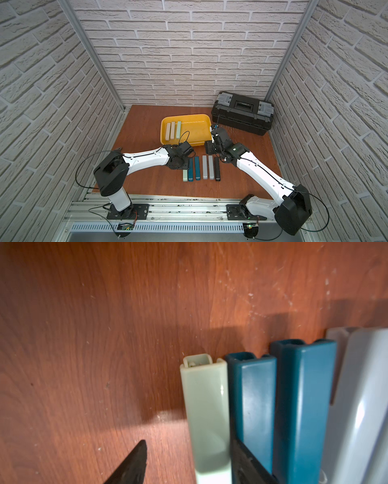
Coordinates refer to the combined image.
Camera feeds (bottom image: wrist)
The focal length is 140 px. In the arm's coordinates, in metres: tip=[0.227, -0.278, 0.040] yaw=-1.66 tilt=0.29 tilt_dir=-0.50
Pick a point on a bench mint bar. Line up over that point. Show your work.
Bench mint bar: at (203, 405)
Going straight down, the gripper lands at: (192, 440)
Offset right in the image ≈ 0.005 m
Offset up in the image ≈ 0.031 m
Image right, in the arm's axes = (cos(yaw), sin(yaw)) = (cos(-1.66), sin(-1.66)) = (-0.089, -0.996)
Image up, in the arm's axes = (-sin(yaw), cos(yaw)) = (0.996, -0.089)
Move = offset right × image right + offset up × image up = 0.005 × (-0.089, -0.996) + 0.031 × (0.996, -0.089) = (0.030, -0.008) m
Goal = tip + move = (0.227, -0.278) + (0.030, -0.008) = (0.257, -0.286) m
Length of the move = √(0.030² + (-0.008)²) = 0.031 m
Lined up already (within 0.02 m)? 0.031 ≥ 0.02, so no
